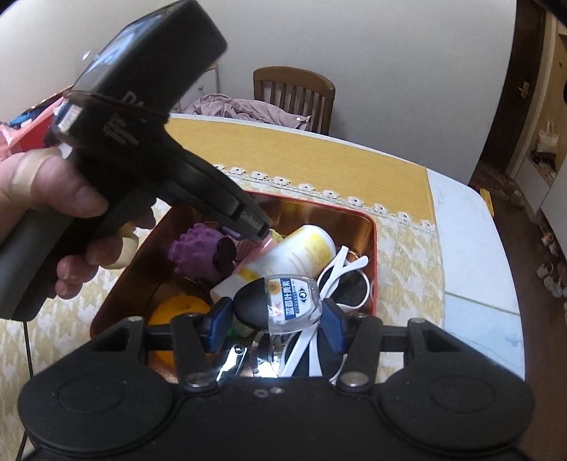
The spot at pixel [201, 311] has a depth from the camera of seventeen centimetres.
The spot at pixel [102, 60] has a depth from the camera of eight centimetres.
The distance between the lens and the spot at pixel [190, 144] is forty-five centimetres.
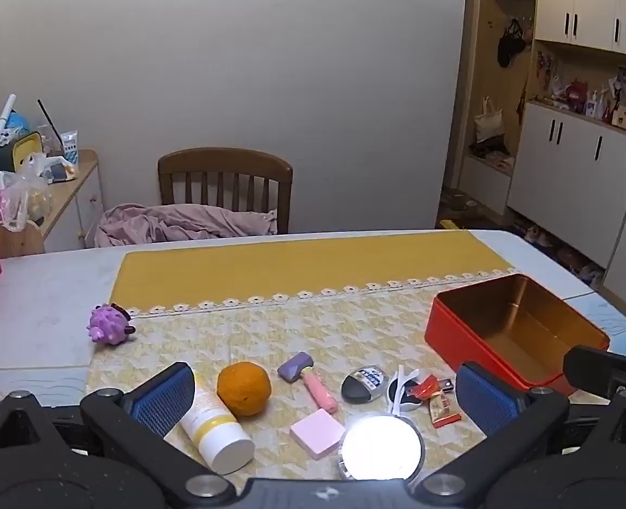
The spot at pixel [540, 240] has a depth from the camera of two hundred fifty-two centimetres.
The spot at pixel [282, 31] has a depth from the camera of one hundred fifteen centimetres.
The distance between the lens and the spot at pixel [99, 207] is one hundred sixteen centimetres.
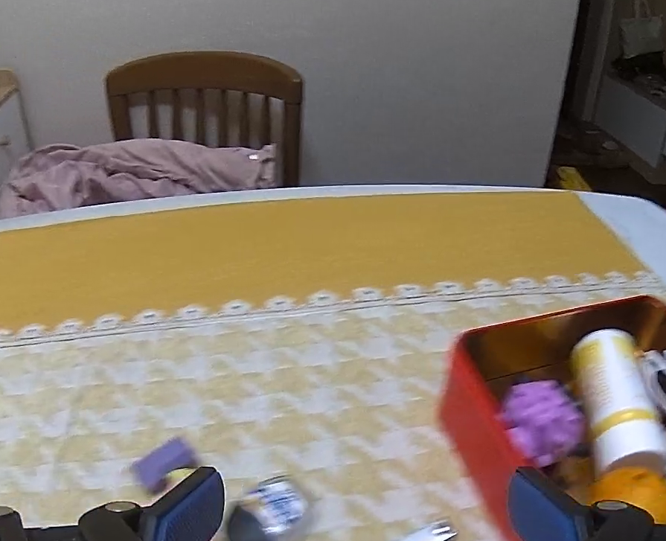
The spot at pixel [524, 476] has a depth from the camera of twelve centimetres.
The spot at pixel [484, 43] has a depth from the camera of one hundred twenty centimetres.
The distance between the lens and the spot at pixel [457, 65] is one hundred twenty-two centimetres.
